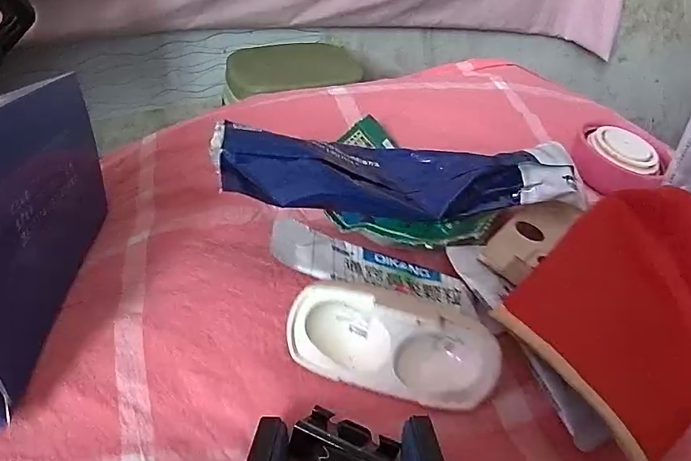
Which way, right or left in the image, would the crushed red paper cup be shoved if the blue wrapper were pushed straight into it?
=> right
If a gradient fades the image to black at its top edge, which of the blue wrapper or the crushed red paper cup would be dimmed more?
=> the blue wrapper
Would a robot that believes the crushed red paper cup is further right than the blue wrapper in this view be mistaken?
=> no
